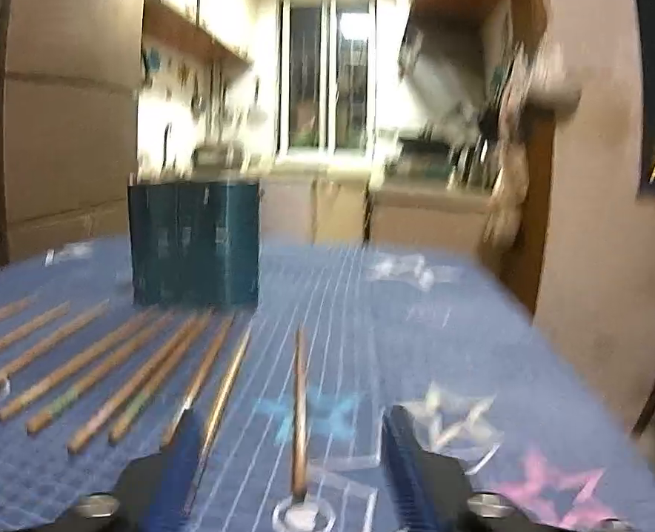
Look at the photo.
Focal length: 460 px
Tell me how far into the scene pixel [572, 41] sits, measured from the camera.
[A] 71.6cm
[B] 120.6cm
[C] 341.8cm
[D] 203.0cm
[B] 120.6cm
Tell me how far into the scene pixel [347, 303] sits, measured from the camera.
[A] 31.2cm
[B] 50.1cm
[B] 50.1cm
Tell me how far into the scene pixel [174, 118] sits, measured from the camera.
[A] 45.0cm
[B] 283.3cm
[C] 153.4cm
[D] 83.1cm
[B] 283.3cm
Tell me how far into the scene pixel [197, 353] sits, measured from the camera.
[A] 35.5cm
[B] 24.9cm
[A] 35.5cm
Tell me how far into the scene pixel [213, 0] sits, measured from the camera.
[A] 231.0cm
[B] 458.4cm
[A] 231.0cm
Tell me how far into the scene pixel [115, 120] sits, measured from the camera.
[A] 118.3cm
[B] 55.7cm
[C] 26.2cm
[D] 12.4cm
[A] 118.3cm
